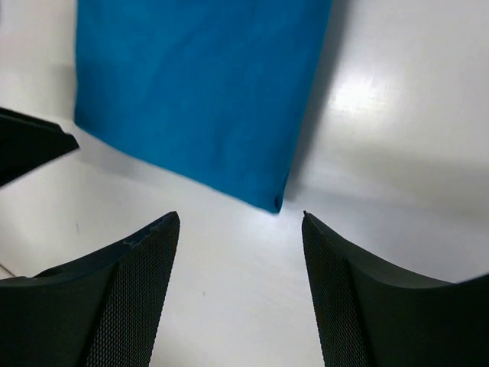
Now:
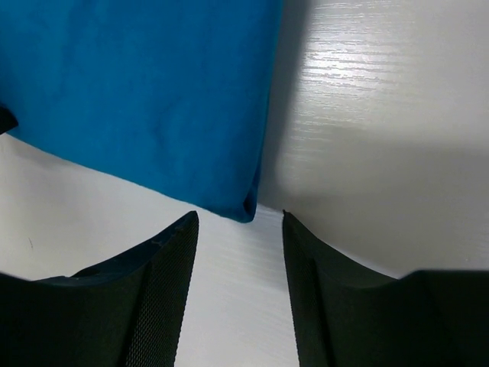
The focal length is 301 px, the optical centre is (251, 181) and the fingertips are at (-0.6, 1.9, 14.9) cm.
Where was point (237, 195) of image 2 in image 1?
[272, 190]
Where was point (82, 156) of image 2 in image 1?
[150, 154]
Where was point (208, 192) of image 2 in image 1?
[249, 189]
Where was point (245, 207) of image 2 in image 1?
[275, 202]
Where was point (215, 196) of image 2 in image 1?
[254, 192]
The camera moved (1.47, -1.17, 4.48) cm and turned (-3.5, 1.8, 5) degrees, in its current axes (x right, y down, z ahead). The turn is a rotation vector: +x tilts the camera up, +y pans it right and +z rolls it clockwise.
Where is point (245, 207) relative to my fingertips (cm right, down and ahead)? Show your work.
Match in image 1: (275, 202)
Lens distortion: small
Corrected for the turn = (275, 202) rotated by (3.5, -1.8, -5) degrees = (266, 182)
Shift in y = 182 - 207 = -25 px
Pixels from centre = 182 - 181 = 1 px
Depth = (focal length · move down - pixels from centre · move ahead) / shift = (301 · (-1.17) - 1 · 4.48) / (-25) = (-352.17 - 4.48) / (-25) = -356.65 / (-25) = 14.3 cm
Right of the camera = (x - centre x) · depth / focal length = (245 - 251) · 14.3 / 301 = -0.3 cm
Down from the camera = (y - centre y) · depth / focal length = (207 - 181) · 14.3 / 301 = 1.2 cm
From the fingertips = (right, down, depth) - fingertips = (-0.3, 1.2, 14.3) - (-0.6, 1.9, 14.9) = (0.3, -0.7, -0.6) cm
Is that point where the fingertips would close? yes
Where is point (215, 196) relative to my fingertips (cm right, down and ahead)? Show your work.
Match in image 1: (254, 192)
Lens distortion: small
Corrected for the turn = (254, 192) rotated by (3.5, -1.8, -5) degrees = (245, 174)
Shift in x = 245 - 215 = 30 px
Pixels from centre = 245 - 251 = -6 px
Depth = (focal length · move right - pixels from centre · move ahead) / shift = (301 · 1.47 - (-6) · 4.48) / 30 = (442.47 - (-26.88)) / 30 = 469.35 / 30 = 15.6 cm
Right of the camera = (x - centre x) · depth / focal length = (215 - 251) · 15.6 / 301 = -1.9 cm
Down from the camera = (y - centre y) · depth / focal length = (196 - 181) · 15.6 / 301 = 0.8 cm
From the fingertips = (right, down, depth) - fingertips = (-1.9, 0.8, 15.6) - (-0.6, 1.9, 14.9) = (-1.3, -1.1, 0.7) cm
Is that point where the fingertips would close? maybe
